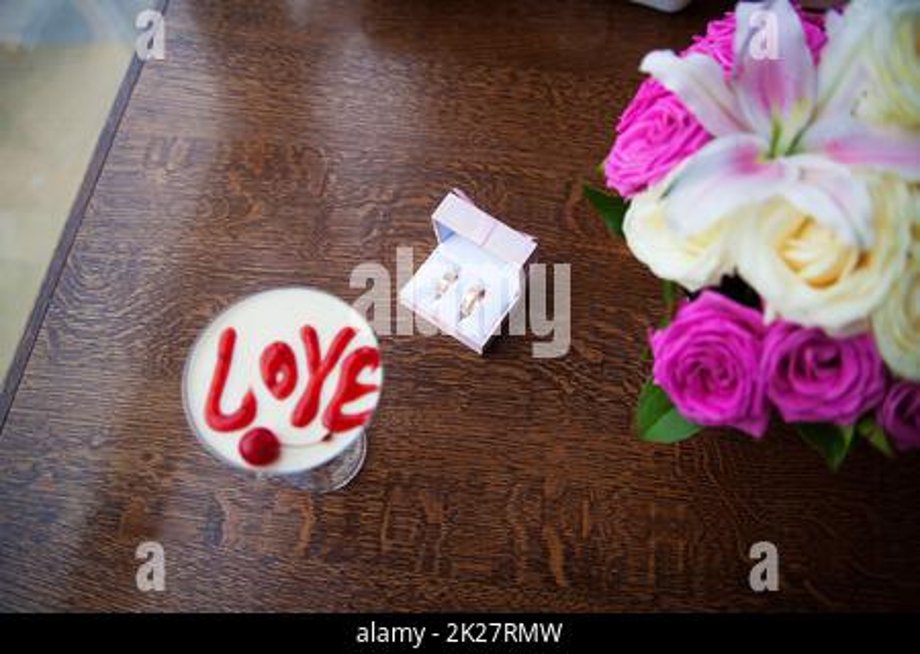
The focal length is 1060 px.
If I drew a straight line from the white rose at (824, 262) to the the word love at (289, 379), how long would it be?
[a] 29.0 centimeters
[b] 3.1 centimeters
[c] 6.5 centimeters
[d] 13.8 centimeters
[a] 29.0 centimeters
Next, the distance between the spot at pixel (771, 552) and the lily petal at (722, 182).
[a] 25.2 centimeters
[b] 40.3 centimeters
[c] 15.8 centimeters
[a] 25.2 centimeters
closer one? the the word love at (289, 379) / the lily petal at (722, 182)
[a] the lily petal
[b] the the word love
[a] the lily petal
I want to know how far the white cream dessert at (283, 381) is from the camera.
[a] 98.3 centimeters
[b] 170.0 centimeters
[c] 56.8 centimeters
[c] 56.8 centimeters
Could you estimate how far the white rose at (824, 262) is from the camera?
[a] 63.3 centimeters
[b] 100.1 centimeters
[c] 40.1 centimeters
[c] 40.1 centimeters
